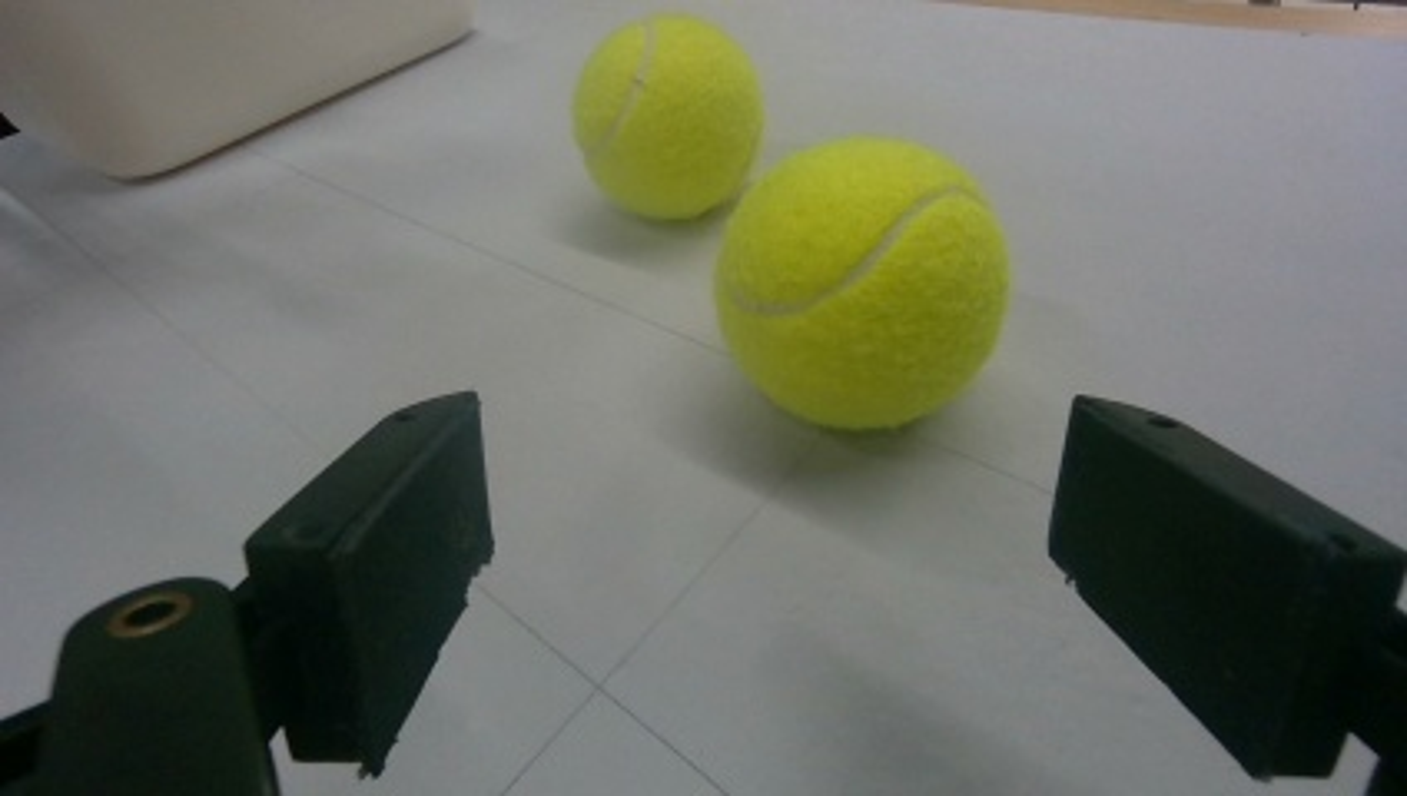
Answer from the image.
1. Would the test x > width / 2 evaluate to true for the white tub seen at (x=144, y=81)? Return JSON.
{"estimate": "no"}
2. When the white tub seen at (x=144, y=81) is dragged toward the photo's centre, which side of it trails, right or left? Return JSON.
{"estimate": "left"}
